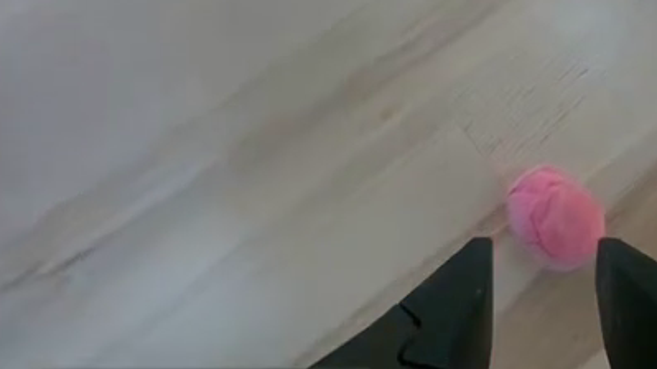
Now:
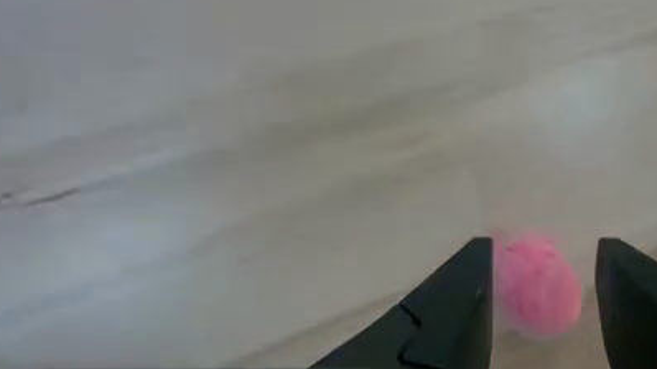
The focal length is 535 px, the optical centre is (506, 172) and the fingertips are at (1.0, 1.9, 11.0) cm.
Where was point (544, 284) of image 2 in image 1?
[562, 215]
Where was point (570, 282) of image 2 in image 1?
[587, 205]
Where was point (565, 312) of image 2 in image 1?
[588, 235]
